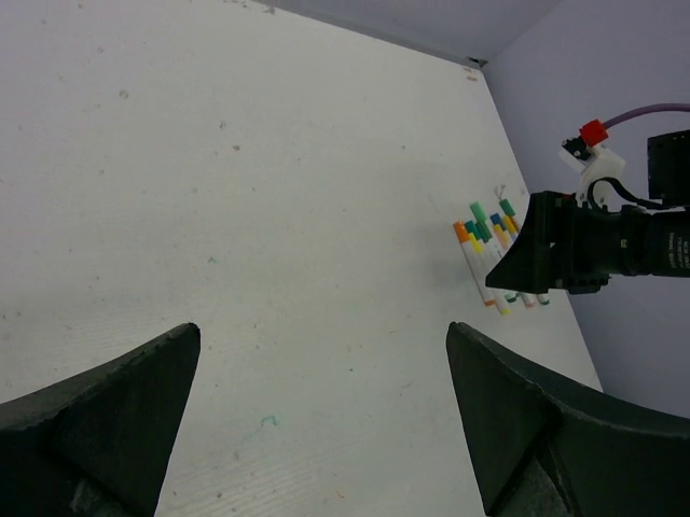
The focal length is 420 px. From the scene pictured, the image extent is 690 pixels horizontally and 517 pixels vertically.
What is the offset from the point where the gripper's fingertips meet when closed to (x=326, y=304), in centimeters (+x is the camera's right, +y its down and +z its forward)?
(-1.8, 1.8, 27.6)

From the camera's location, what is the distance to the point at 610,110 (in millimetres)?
667

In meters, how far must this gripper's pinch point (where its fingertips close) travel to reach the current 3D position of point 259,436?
0.241

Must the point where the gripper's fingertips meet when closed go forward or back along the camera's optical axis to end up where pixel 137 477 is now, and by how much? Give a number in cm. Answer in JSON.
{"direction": "back", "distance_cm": 4.6}

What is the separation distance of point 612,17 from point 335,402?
28.44 inches

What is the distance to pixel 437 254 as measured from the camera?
0.546m

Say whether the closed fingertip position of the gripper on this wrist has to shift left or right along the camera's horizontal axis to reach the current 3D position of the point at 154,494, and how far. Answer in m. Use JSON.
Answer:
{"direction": "left", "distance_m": 0.045}

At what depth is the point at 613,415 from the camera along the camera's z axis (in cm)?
7.2

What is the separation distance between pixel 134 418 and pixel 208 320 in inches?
10.31

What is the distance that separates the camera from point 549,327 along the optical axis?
2.094ft

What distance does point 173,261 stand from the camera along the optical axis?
0.351 metres

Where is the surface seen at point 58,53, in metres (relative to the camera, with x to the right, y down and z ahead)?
(-0.248, -0.177, 0.352)

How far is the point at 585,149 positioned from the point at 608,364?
46.2cm

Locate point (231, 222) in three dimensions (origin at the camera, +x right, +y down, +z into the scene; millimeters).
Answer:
(-113, -37, 394)

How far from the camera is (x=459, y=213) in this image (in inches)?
23.73

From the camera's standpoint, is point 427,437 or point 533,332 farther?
point 533,332

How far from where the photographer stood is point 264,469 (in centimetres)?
34.0

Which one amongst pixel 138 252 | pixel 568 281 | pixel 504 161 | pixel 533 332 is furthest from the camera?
pixel 504 161

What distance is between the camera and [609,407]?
0.078m

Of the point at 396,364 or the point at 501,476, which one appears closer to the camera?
the point at 501,476

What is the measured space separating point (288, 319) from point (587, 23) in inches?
27.51

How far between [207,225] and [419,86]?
43.2 cm

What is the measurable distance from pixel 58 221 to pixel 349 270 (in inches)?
10.38

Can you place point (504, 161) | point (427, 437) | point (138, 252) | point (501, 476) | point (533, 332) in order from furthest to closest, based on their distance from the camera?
1. point (504, 161)
2. point (533, 332)
3. point (427, 437)
4. point (138, 252)
5. point (501, 476)

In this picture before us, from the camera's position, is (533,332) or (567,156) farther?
(533,332)

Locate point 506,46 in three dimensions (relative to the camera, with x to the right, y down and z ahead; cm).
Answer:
(29.8, -41.4, 80.2)

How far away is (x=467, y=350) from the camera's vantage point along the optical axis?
5.01 inches
